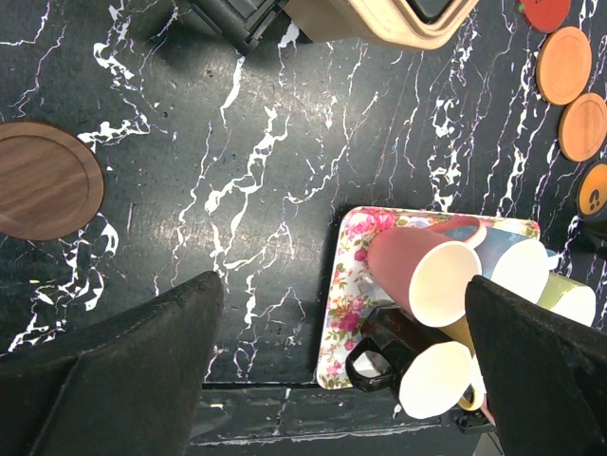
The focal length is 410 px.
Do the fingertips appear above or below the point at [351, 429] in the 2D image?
above
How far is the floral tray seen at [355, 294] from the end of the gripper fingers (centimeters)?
roughly 31.4 cm
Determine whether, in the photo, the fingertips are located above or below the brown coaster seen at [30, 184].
below
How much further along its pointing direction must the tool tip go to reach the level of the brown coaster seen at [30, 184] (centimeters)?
roughly 13.9 cm
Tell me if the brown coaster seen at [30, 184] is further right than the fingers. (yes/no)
no
